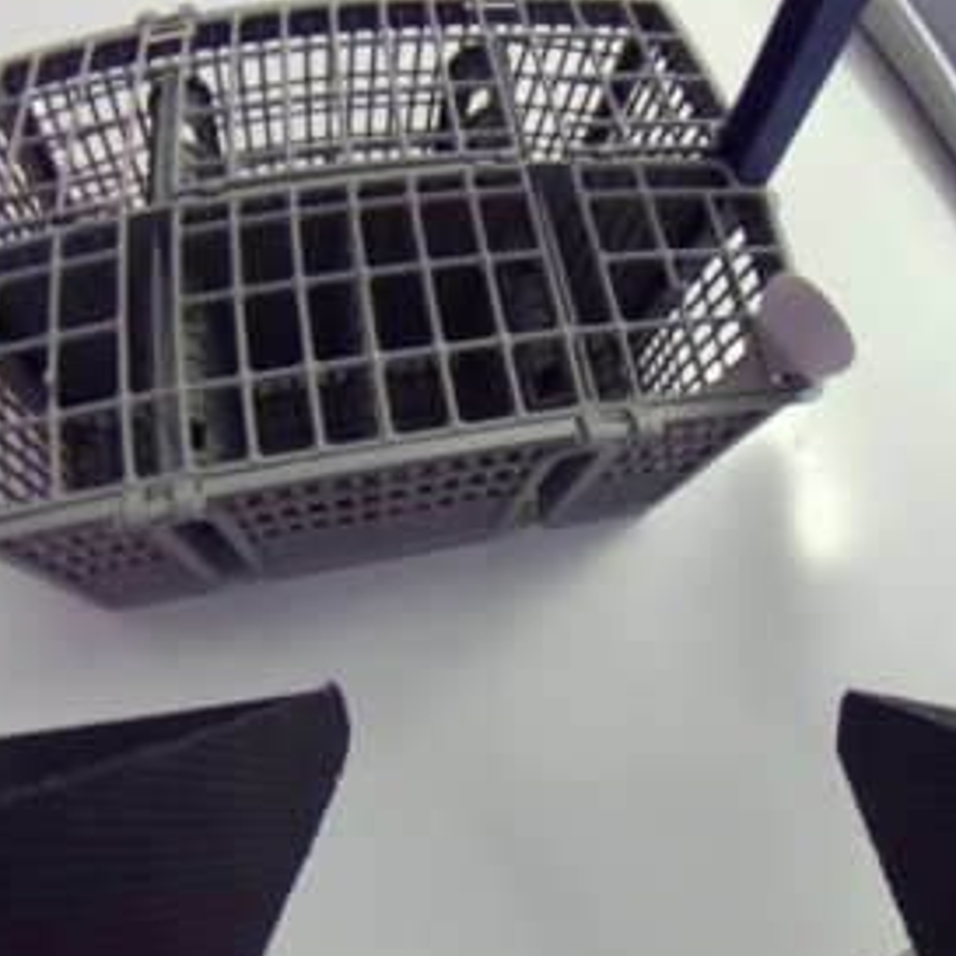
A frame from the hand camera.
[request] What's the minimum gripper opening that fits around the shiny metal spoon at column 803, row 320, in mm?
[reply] Approximately 26 millimeters.
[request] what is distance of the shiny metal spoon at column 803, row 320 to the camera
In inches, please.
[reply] Approximately 6.8 inches.
